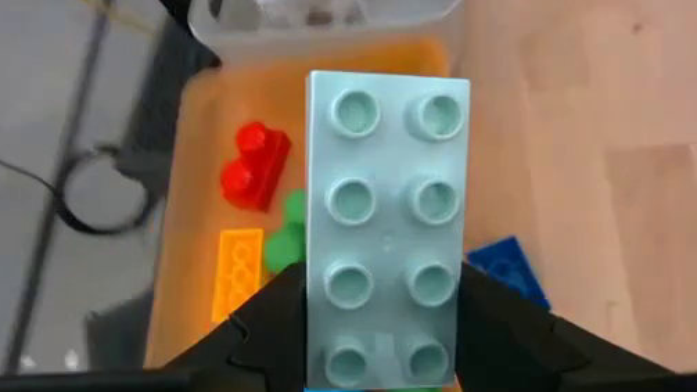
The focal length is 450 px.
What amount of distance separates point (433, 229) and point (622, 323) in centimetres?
23.5

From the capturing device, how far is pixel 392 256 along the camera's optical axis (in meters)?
0.087

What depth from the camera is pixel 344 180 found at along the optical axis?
0.083m

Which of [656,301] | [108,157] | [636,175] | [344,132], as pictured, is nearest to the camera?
[344,132]

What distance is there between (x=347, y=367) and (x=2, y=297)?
182.5 centimetres

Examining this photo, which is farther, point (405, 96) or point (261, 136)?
point (261, 136)

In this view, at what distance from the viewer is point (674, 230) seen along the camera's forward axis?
0.272m

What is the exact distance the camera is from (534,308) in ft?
0.257

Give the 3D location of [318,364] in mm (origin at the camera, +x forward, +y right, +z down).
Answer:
(90, -6, 34)

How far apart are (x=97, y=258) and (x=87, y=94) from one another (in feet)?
2.250

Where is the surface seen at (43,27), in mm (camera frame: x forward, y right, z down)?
(1915, -1339, -742)

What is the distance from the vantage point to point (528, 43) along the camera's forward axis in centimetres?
33.9

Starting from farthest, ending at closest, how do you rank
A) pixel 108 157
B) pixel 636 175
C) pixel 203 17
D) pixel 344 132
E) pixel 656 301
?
pixel 108 157, pixel 203 17, pixel 636 175, pixel 656 301, pixel 344 132

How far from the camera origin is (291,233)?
0.295 metres

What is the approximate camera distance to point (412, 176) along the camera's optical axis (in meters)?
0.086

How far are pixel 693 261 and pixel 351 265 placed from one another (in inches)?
10.62

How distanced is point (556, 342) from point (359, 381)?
39 mm

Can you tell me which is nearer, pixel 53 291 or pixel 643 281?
pixel 643 281

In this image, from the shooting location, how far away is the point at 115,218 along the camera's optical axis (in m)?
1.445

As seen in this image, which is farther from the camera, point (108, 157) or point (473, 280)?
point (108, 157)

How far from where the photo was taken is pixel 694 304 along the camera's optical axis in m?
0.257

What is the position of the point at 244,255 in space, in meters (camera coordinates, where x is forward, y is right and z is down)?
(0.315, -0.074, 0.042)

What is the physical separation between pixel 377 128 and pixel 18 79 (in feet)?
7.525
